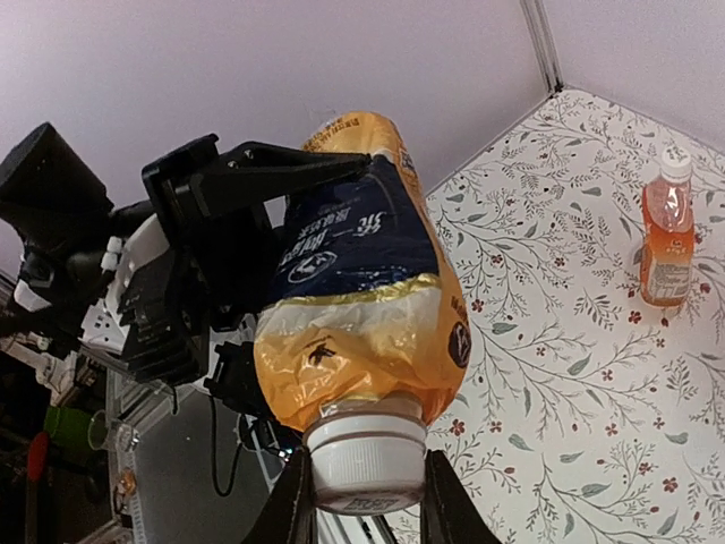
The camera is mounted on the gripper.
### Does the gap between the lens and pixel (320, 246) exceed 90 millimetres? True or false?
True

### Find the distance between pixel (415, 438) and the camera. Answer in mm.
About 85 millimetres.

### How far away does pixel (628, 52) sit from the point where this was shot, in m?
Looks like 0.465 metres.

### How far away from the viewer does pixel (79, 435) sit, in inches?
Pixel (79, 435) sits about 76.7 inches away.

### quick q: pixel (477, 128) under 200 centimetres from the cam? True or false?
True

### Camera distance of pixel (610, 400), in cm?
It's roughly 34.4 centimetres from the lens.

